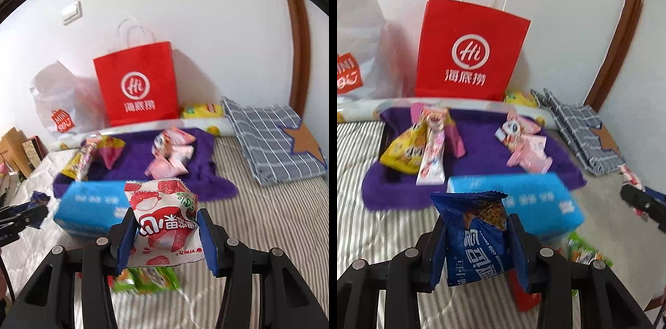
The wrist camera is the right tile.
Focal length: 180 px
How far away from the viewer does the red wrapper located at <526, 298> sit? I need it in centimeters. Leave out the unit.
15.4
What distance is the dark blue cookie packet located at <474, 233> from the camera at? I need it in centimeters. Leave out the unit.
9.9
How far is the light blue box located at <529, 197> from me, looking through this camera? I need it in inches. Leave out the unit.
7.7
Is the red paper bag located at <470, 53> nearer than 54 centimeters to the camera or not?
yes
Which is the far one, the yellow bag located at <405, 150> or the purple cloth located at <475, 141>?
purple cloth
